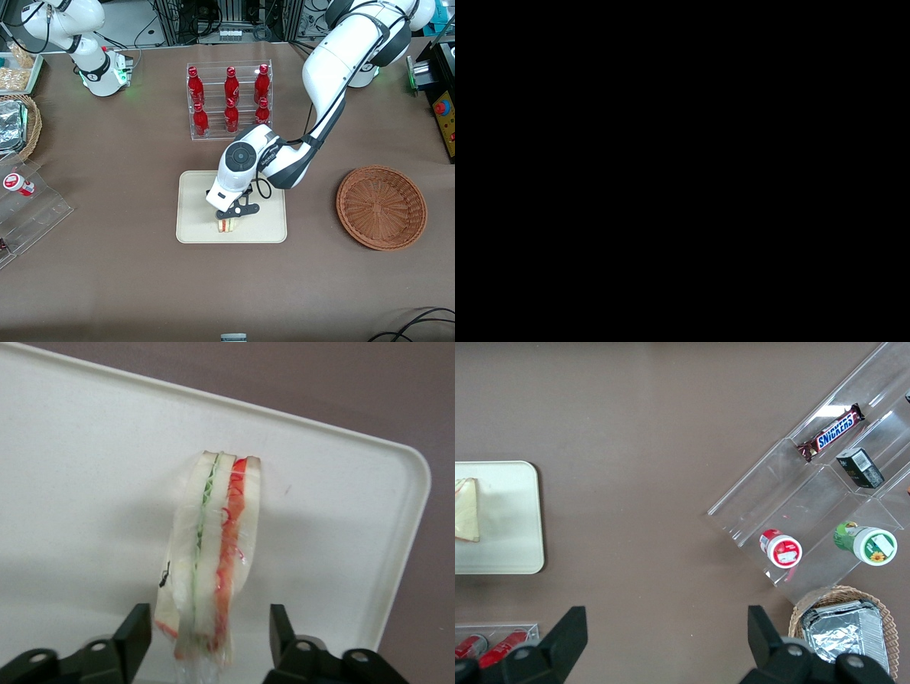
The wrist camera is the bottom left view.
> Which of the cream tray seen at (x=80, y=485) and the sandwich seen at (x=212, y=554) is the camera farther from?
the cream tray
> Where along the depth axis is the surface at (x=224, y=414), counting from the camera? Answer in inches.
~9.0 in
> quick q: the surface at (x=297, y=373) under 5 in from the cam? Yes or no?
no
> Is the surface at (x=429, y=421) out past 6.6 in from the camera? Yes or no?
yes
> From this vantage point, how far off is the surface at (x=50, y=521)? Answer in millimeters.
~225 mm
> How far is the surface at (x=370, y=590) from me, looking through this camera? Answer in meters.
~0.267 m
